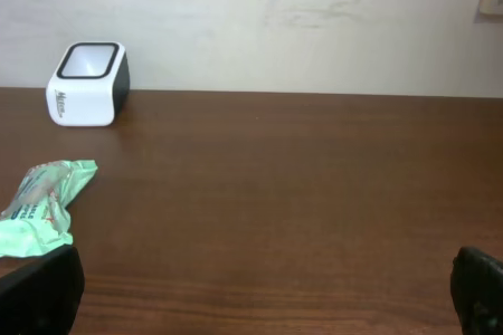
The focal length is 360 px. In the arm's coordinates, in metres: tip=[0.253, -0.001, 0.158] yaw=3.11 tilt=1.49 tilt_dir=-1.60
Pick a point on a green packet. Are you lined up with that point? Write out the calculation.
Green packet: at (27, 231)
Going straight down, the gripper lands: below the picture
Gap right in the picture ≈ -0.192 m
Gap up in the picture ≈ 0.151 m
Picture right, in the arm's axes = (cos(yaw), sin(yaw)) = (cos(3.11), sin(3.11)) = (-1.000, 0.032)
Picture up, in the arm's axes = (-sin(yaw), cos(yaw)) = (-0.032, -1.000)
Move = gap right · picture right + gap up · picture up = -0.192 · (-1.000, 0.032) + 0.151 · (-0.032, -1.000) = (0.187, -0.157) m
Target = tip + move = (0.253, -0.001) + (0.187, -0.157) = (0.440, -0.158) m
Distance to move = √(0.187² + (-0.157)²) = 0.244 m
Lined up (within 0.02 m)? 0.244 ≥ 0.02, so no
